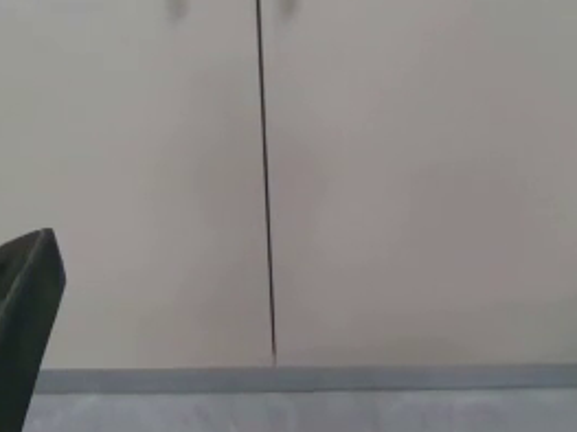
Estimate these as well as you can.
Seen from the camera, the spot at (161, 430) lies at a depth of 860 mm.
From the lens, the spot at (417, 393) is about 886 mm away.
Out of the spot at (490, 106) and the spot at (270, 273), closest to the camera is the spot at (490, 106).
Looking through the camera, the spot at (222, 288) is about 695 mm away.
